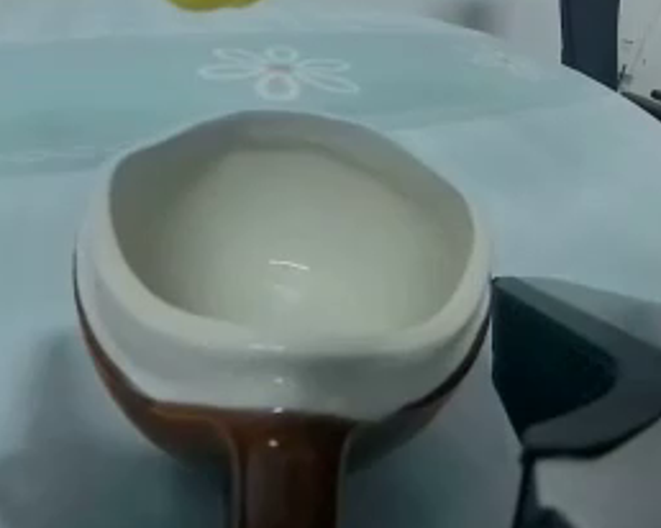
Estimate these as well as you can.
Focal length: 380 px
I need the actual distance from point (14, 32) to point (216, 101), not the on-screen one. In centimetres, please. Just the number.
33.2
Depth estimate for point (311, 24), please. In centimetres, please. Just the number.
51.9
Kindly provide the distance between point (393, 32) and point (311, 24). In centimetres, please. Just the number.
14.9
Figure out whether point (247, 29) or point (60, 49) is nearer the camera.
point (60, 49)
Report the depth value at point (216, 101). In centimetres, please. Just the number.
27.4
